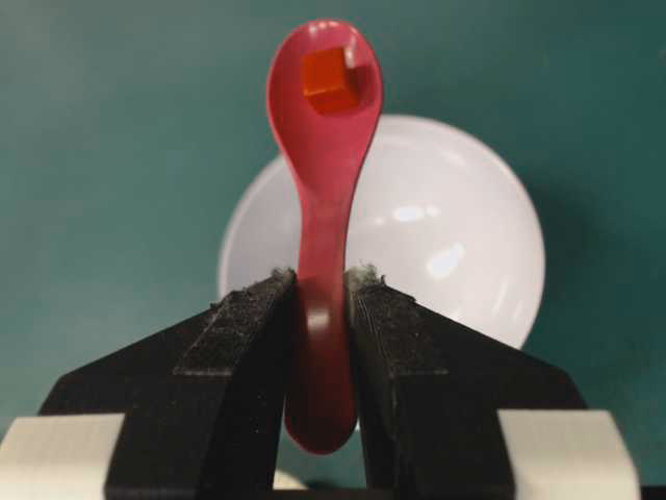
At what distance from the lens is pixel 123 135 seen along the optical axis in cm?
47.0

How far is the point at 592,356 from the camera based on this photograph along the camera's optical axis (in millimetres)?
339

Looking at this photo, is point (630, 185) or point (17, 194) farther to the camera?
point (17, 194)

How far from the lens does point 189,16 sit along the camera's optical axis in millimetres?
493

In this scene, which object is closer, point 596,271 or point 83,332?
point 596,271

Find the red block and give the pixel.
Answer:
(331,79)

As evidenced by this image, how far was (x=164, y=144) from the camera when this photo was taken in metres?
0.457

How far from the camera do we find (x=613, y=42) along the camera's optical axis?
1.284ft

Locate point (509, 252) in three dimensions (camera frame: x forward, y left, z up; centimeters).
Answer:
(32.8, -8.7, 0.3)

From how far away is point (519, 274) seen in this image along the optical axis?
0.313 metres

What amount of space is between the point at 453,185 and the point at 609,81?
116mm

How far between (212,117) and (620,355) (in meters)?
0.290

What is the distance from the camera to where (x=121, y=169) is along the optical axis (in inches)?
18.13

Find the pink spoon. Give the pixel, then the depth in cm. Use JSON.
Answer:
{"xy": [324, 208], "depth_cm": 16.8}

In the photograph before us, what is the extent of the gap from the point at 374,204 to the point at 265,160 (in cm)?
8.5

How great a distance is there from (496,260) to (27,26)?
1.400 feet

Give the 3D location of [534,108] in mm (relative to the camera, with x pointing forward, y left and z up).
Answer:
(392, -119, 87)

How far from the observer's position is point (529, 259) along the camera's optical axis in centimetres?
30.7

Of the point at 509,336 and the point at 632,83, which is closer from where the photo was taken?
the point at 509,336
